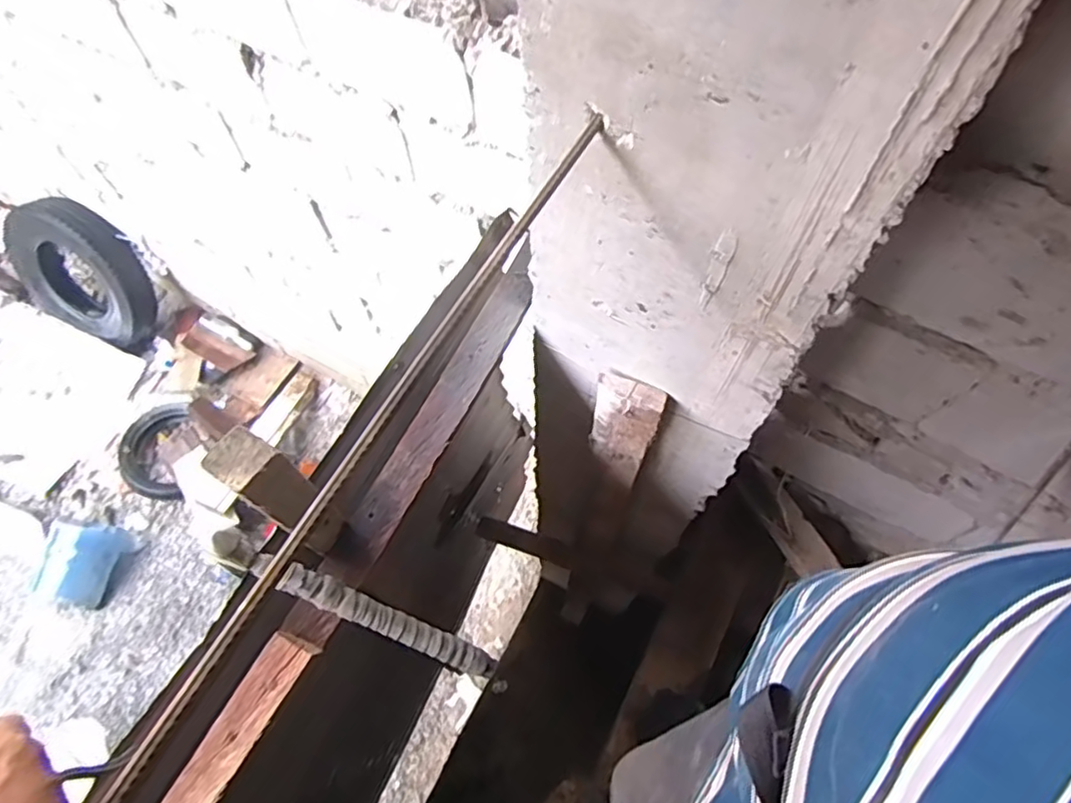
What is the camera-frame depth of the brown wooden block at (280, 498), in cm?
60.1
